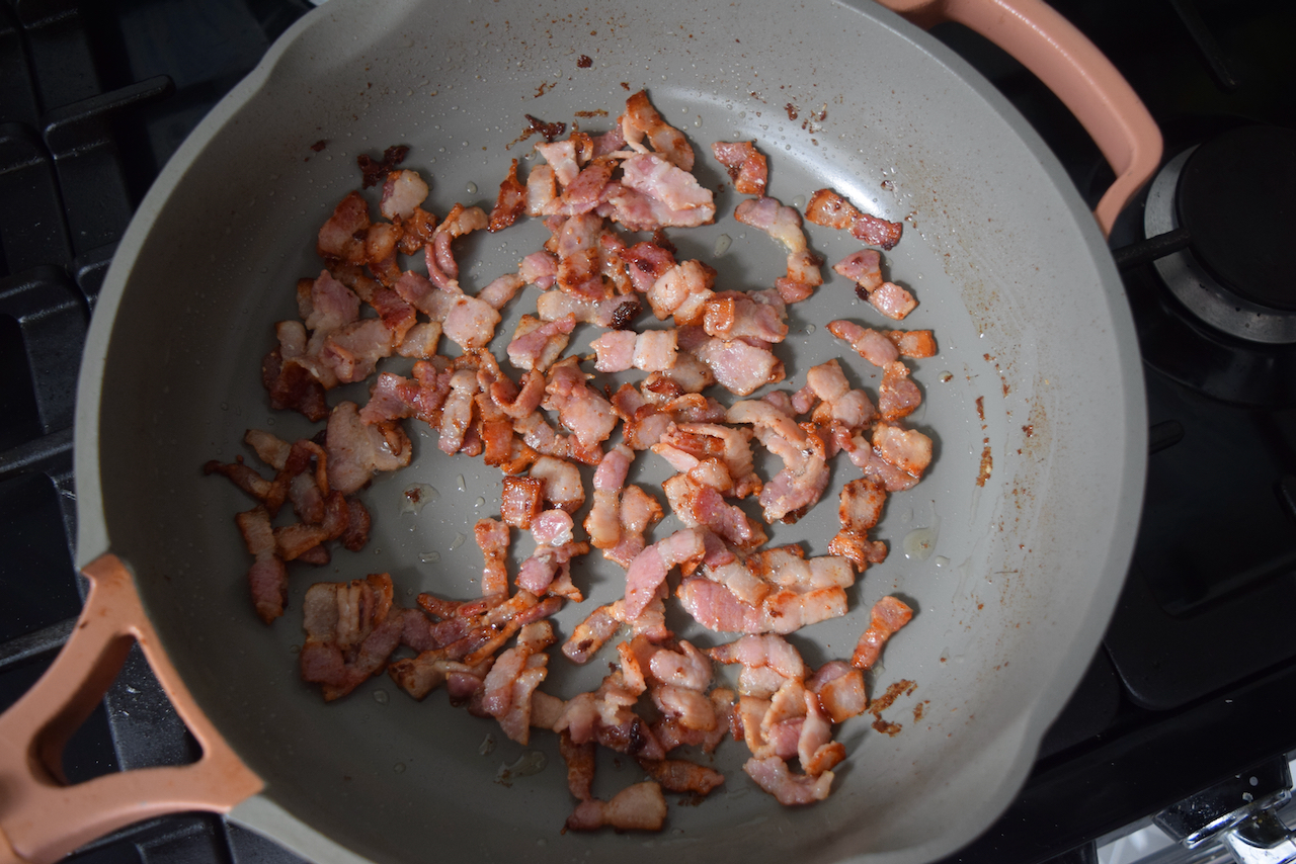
### Quick check: width of the cooked bacon piece at pixel (x=348, y=632) in mm?
Around 26 mm, I'd say.

### The crispy bacon strip at pixel (x=852, y=220) is how far from the cooked bacon piece at pixel (x=348, y=632) in mm?
The distance is about 183 mm.

### Whats the length of the crispy bacon strip at pixel (x=852, y=220)
Use mm.
It measures roughly 29 mm.

